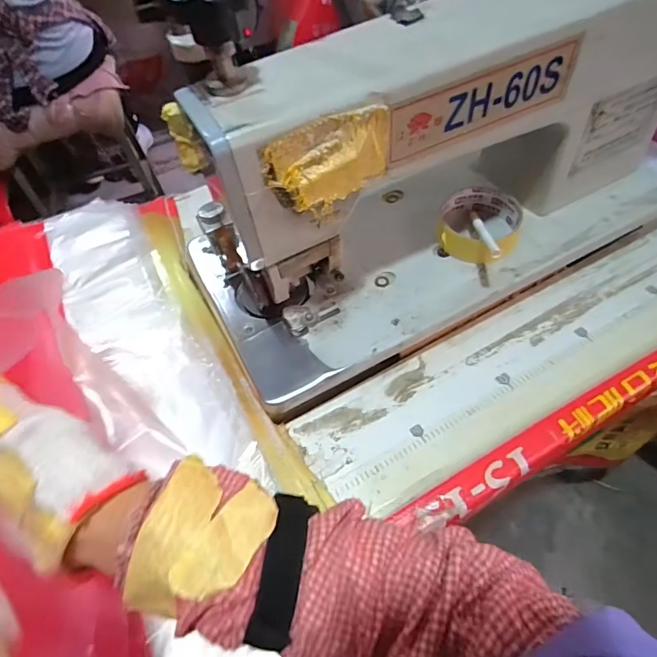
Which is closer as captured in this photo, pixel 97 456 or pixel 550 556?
pixel 97 456

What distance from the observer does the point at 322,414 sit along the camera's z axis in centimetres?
43.1

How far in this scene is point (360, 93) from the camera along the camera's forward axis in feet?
0.938

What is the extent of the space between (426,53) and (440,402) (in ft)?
0.946

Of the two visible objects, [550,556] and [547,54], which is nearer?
[547,54]

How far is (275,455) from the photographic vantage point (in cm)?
38.6

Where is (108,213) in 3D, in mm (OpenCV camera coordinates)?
(-285, -149, 585)

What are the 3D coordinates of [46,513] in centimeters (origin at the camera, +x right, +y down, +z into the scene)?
(-13.8, 9.0, 22.1)

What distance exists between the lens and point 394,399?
434mm

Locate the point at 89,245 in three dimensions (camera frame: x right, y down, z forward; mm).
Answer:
(-288, -100, 544)

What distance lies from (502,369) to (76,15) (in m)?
1.431

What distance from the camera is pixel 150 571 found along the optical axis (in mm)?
223

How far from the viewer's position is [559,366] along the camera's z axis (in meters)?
0.438

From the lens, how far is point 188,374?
1.400 feet

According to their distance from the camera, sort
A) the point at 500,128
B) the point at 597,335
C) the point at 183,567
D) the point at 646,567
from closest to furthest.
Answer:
the point at 183,567 → the point at 500,128 → the point at 597,335 → the point at 646,567

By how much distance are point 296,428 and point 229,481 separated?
0.164 meters

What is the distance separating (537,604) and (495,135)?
330mm

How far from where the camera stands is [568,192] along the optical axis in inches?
18.84

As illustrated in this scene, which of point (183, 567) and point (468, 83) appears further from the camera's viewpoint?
point (468, 83)

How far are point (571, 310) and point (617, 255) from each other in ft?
0.347

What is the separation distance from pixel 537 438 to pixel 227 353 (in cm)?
29.6

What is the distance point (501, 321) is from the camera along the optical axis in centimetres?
47.8

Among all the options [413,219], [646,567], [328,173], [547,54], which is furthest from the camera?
[646,567]
